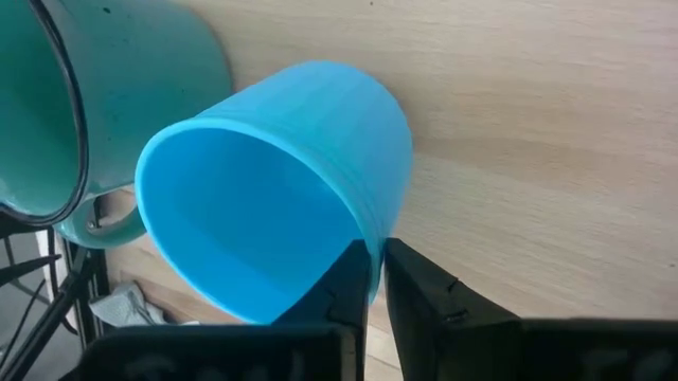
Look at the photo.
Prompt: If a pan meant to centre the teal mug near (113, 68) went the right way but far too far, which edge of the view would the teal mug near (113, 68) drift toward, right or left? Answer in JSON.
Response: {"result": "right"}

Prompt: Cutting a strip off one side of this photo to lose the teal mug near (113, 68) but keep the blue mug near (271, 178), which side should I cut, left or right? Answer in JSON.
Response: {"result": "left"}

